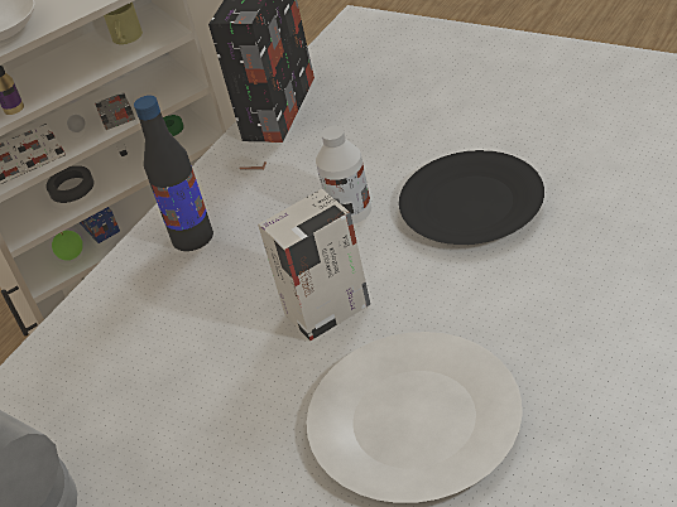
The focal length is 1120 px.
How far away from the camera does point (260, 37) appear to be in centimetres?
157.3

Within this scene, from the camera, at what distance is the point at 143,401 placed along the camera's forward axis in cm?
134.3

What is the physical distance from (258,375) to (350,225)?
21.4cm

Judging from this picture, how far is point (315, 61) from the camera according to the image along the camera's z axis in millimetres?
1831

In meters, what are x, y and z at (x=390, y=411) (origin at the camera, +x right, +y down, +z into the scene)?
(0.059, 0.179, 1.261)

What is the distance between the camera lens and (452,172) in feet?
5.069

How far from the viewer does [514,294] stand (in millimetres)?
1367

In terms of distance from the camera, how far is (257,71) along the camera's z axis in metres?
1.597

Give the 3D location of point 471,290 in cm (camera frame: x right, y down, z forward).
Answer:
(16.5, 4.6, 138.4)

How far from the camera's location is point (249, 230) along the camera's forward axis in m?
1.544

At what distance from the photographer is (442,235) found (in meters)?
1.449

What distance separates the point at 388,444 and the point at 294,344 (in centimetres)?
20.2

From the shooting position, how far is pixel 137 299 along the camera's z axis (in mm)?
1479

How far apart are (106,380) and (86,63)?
1.344 m

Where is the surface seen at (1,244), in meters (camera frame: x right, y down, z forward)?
(-0.663, -0.019, 2.186)

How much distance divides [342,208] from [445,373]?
0.736 feet
